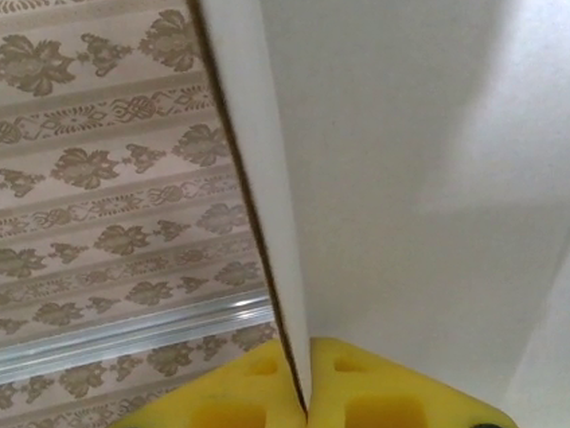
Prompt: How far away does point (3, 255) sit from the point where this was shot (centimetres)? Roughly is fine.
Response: Approximately 67 centimetres

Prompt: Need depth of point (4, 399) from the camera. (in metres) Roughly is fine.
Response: Approximately 0.83 metres

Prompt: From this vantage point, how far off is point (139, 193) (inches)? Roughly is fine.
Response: Approximately 25 inches

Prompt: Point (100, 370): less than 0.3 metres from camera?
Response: No

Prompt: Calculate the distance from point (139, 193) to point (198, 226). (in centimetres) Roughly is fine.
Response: Approximately 10 centimetres

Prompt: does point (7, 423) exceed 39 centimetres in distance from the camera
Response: Yes

